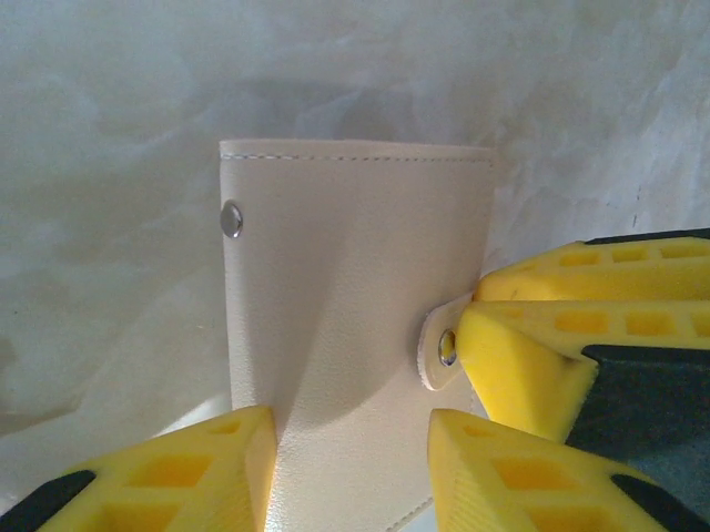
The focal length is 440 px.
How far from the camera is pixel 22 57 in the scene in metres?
0.07

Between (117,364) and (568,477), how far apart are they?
85 mm

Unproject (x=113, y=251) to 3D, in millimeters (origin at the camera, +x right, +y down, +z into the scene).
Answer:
(-45, -4, 84)

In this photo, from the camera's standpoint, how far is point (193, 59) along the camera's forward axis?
8.5 centimetres

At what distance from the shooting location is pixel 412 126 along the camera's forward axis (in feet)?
0.40

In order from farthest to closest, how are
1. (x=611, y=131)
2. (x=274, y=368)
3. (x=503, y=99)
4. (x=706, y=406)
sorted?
1. (x=611, y=131)
2. (x=503, y=99)
3. (x=274, y=368)
4. (x=706, y=406)

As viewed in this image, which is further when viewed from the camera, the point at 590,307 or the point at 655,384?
the point at 590,307

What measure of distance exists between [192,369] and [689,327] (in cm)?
10.2

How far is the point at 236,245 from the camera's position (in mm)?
87

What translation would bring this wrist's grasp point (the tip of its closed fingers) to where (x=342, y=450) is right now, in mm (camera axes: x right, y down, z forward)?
(-2, 10, 12)

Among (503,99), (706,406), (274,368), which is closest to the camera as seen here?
(706,406)

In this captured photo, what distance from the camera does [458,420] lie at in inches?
3.25

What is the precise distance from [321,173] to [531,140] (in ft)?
0.34

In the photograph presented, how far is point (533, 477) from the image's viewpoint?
0.234 feet

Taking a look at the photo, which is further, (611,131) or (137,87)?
(611,131)

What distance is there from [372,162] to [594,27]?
0.435ft

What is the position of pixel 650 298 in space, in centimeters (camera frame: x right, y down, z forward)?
(7.6, 0.7, 10.8)

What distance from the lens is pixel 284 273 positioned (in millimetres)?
88

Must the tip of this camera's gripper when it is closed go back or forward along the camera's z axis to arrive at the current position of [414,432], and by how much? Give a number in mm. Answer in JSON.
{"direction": "forward", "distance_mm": 27}

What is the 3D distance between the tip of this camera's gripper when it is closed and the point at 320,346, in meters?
0.02

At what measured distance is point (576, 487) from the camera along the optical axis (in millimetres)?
62

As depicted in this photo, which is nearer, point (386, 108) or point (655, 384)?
point (655, 384)

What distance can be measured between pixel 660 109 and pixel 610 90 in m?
0.05

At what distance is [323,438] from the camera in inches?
3.99

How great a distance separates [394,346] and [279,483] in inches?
1.62

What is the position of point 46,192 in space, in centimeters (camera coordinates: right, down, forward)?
(-5.3, -1.4, 7.6)

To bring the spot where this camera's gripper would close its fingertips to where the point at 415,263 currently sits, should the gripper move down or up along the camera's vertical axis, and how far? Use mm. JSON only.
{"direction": "up", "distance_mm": 36}
